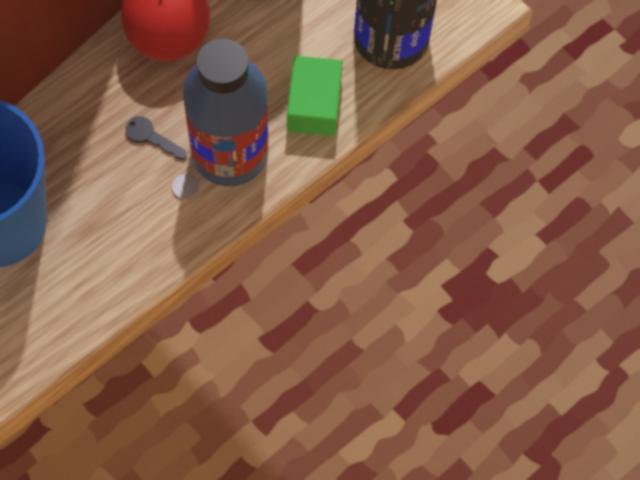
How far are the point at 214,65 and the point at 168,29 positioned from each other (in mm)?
106

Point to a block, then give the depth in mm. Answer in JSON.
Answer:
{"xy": [314, 95], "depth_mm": 893}

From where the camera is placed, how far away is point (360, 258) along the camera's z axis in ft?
5.885

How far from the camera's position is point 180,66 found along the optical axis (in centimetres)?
92.7

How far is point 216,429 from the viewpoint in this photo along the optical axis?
66.83 inches

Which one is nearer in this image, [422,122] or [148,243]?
[148,243]

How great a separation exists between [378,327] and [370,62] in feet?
2.839

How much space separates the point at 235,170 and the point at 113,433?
0.894 meters

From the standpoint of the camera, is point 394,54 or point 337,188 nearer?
point 394,54

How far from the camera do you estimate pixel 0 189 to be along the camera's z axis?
883mm

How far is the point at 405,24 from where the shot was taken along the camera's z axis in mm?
872

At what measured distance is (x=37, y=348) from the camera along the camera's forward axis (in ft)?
2.772

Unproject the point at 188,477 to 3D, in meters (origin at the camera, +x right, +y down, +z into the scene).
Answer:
(-0.163, 0.295, 1.673)

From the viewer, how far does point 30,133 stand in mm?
808

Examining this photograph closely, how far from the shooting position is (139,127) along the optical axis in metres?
0.904

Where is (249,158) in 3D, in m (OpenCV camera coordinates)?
(-0.045, -0.052, 0.863)

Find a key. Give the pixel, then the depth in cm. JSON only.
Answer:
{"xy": [149, 135], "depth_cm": 90.1}

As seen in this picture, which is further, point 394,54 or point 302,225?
point 302,225

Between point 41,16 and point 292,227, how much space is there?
3.160 ft
